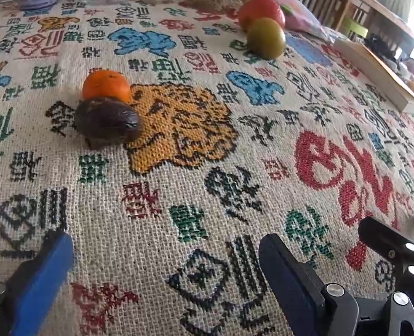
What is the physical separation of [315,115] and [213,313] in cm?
19.4

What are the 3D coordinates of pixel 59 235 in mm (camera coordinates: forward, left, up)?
(93, 60, -29)

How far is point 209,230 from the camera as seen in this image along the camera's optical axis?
0.135m

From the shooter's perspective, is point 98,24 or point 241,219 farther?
point 98,24

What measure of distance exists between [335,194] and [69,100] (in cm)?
20.9

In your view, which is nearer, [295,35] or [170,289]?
[170,289]

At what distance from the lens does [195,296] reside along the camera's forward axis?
110 millimetres

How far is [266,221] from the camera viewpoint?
14.7 cm

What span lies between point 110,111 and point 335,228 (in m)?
0.160

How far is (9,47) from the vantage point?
19.8 centimetres

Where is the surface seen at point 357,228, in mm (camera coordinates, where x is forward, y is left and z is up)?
(164, -112, -43)

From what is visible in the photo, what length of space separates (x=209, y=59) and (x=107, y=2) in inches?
8.44

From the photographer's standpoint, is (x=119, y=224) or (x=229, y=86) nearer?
(x=119, y=224)

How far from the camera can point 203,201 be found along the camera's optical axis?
0.145 meters

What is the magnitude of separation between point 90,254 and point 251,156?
0.120 m

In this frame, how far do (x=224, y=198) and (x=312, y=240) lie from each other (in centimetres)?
6.2

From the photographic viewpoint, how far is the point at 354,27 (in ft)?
5.093

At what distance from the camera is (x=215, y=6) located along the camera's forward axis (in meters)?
0.372

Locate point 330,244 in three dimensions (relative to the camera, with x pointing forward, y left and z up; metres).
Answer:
(0.150, -0.081, -0.048)

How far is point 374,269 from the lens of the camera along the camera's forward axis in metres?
0.146

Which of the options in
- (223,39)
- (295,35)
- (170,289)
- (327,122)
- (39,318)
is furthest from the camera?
(295,35)

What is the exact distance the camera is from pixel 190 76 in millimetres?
225

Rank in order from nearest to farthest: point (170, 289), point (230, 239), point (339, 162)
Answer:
point (170, 289), point (230, 239), point (339, 162)
